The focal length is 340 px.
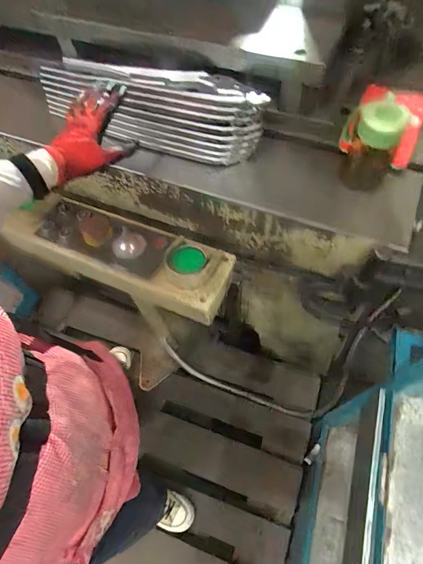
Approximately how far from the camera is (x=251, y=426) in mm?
1261

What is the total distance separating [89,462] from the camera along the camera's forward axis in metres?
0.40

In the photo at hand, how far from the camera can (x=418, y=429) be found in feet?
2.11

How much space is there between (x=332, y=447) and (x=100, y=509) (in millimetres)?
944

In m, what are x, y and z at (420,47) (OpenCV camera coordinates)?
(0.437, -0.491, 0.712)

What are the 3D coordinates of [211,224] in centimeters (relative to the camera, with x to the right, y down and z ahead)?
(0.0, -11.5, 68.1)

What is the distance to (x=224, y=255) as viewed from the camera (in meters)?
0.70

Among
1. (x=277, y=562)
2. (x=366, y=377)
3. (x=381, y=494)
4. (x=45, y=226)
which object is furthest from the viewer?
(x=366, y=377)

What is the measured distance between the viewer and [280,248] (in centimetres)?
65.2

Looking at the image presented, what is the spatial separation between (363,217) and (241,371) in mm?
882

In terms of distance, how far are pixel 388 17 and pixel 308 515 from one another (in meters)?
1.34

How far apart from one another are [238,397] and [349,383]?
46.8 centimetres

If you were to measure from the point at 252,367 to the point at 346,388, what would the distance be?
1.326 ft

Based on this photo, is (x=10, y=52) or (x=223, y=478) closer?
(x=10, y=52)

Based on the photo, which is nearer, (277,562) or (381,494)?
(381,494)

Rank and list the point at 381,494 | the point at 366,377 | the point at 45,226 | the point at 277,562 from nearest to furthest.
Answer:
the point at 381,494, the point at 45,226, the point at 277,562, the point at 366,377

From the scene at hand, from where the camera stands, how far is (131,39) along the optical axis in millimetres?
660

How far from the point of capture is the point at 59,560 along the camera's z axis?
1.295 feet

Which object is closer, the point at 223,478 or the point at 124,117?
the point at 124,117

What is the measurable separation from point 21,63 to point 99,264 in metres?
0.52

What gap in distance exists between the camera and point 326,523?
3.494 feet

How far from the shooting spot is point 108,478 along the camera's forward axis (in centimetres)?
45.4

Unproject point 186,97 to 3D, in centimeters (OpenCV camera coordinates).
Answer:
(-4.1, -30.2, 55.5)
